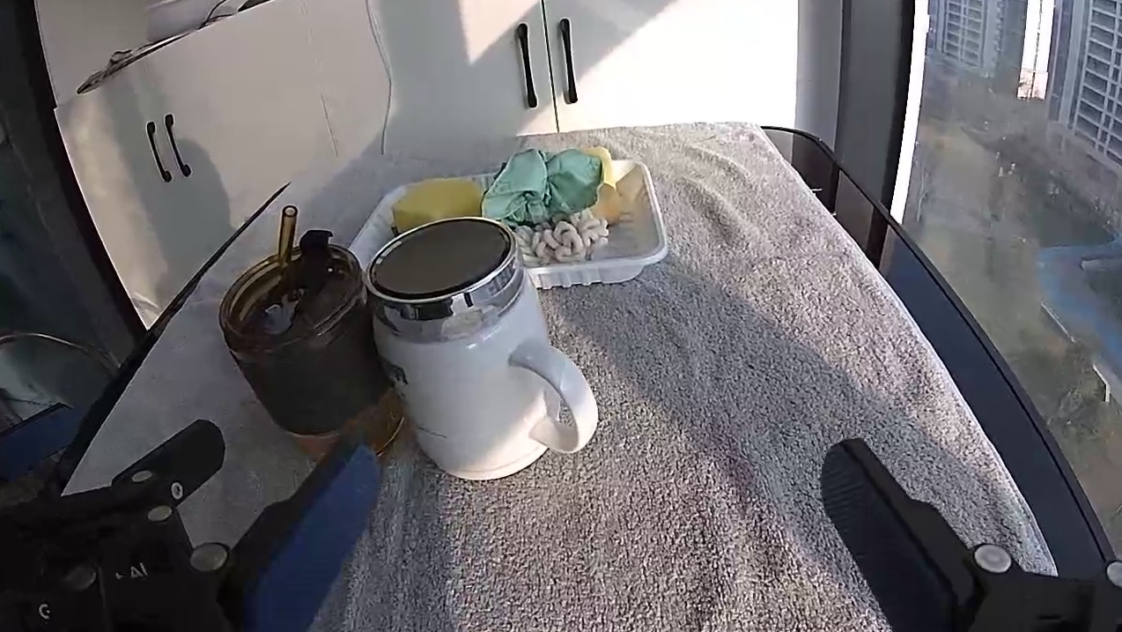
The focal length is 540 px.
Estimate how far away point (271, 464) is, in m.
0.289
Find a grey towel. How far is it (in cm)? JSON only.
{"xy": [642, 626], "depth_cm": 20.6}
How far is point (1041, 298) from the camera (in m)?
0.670
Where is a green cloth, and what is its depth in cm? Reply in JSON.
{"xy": [535, 189], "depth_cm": 41.6}
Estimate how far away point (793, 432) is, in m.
0.285
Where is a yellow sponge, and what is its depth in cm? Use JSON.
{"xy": [431, 200], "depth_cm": 45.9}
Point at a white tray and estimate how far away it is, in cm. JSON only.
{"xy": [628, 263], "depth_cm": 38.8}
